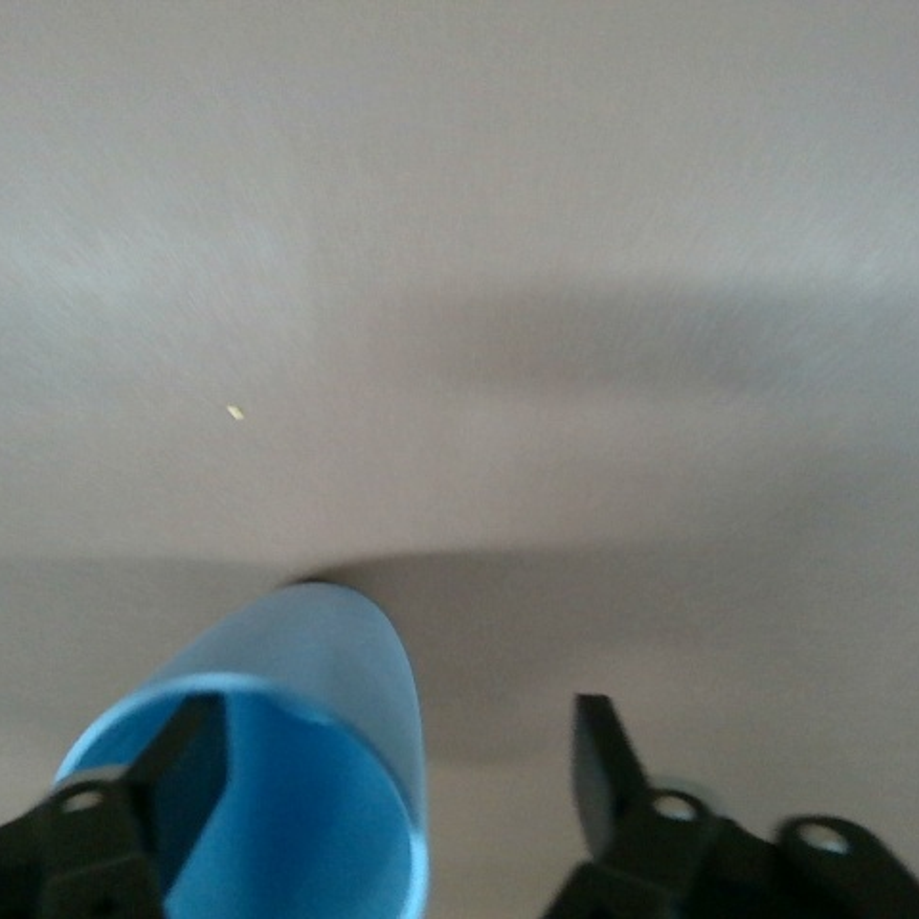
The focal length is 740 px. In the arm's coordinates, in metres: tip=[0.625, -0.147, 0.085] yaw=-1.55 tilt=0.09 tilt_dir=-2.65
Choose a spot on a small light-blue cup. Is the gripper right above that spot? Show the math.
Small light-blue cup: pixel (309, 661)
Spot straight below the gripper: (399, 748)
Error right in the picture ≈ -0.022 m
Error up in the picture ≈ 0.015 m
Picture right, in the arm's axes = (cos(yaw), sin(yaw)) = (cos(-1.55), sin(-1.55)) = (0.021, -1.000)
Picture up, in the arm's axes = (-sin(yaw), cos(yaw)) = (1.000, 0.021)
Move = error right × picture right + error up × picture up = -0.022 × (0.021, -1.000) + 0.015 × (1.000, 0.021) = (0.015, 0.022) m
Goal = tip + move = (0.625, -0.147) + (0.015, 0.022) = (0.640, -0.125) m
Distance to move = √(0.015² + 0.022²) = 0.027 m
Lined up (within 0.02 m)? 0.027 ≥ 0.02, so no
